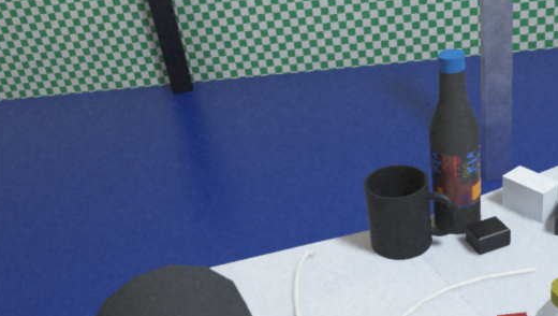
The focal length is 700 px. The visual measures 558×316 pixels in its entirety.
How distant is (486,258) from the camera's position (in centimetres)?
82.6

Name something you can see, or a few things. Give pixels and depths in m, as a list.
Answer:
- mug (406, 215): 0.819 m

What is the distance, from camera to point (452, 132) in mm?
810

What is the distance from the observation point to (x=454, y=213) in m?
0.821

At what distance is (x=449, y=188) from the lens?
2.776 feet

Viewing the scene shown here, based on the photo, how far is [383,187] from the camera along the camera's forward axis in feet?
2.903

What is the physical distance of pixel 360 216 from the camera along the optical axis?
2.437 m

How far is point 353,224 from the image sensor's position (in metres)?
2.404
